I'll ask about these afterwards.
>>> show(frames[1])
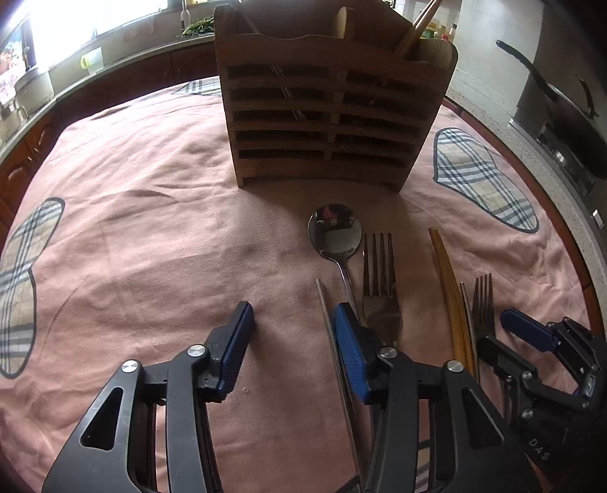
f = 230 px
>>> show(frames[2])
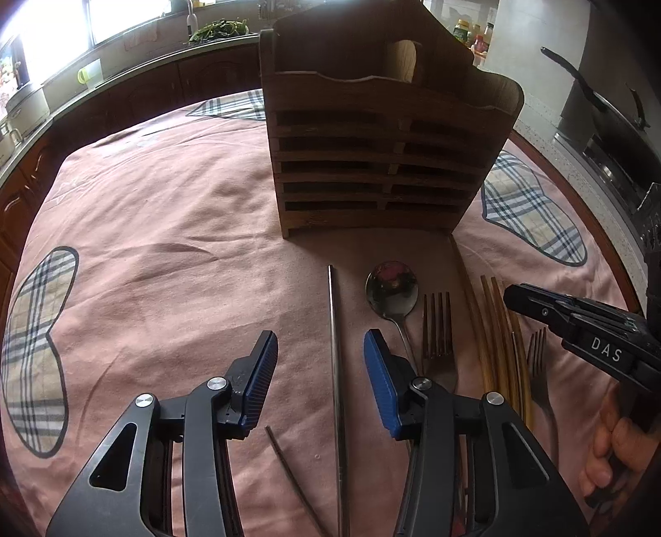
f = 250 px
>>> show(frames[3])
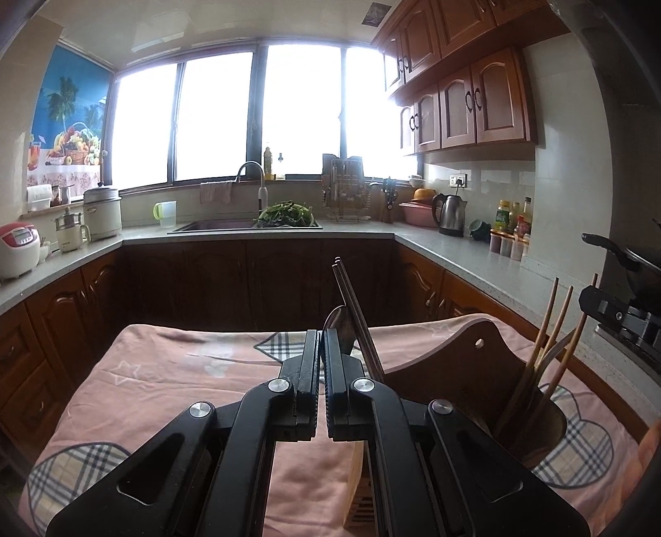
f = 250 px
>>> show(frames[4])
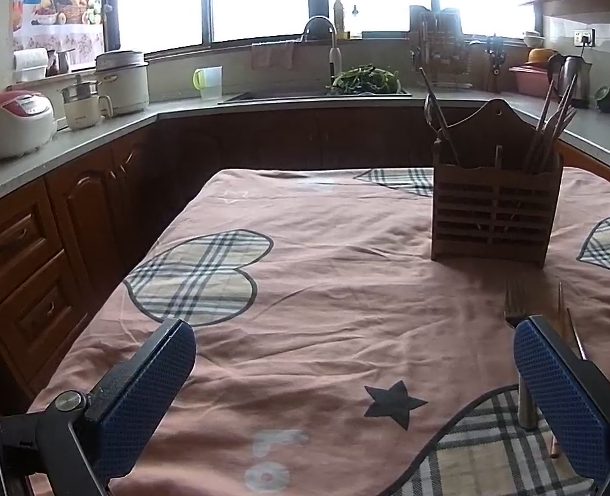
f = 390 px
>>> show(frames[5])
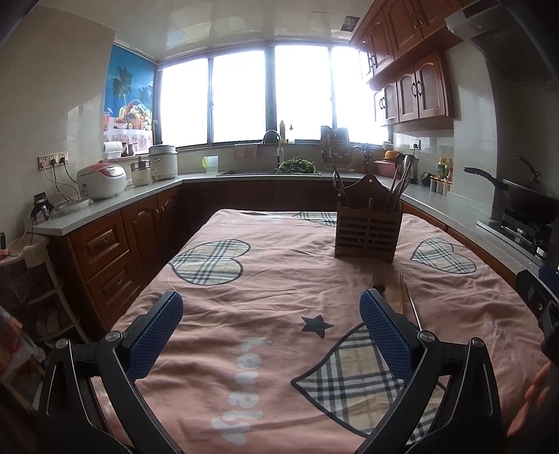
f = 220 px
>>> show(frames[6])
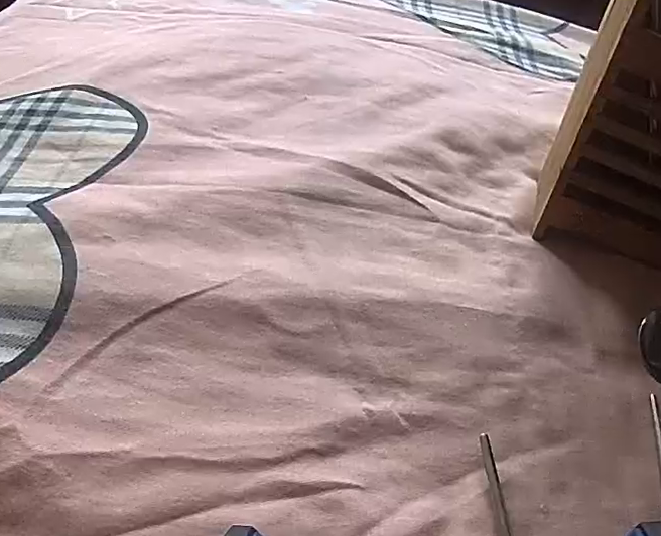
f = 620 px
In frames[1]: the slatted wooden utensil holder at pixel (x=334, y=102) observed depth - 12cm
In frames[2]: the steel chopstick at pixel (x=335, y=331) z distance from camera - 14cm
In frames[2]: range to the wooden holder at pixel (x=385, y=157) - 13cm
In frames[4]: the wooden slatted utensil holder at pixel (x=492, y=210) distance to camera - 39cm
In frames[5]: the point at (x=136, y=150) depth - 183cm
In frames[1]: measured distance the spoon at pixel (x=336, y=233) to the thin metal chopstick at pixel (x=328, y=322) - 5cm
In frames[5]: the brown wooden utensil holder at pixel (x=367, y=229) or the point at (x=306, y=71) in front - the brown wooden utensil holder at pixel (x=367, y=229)
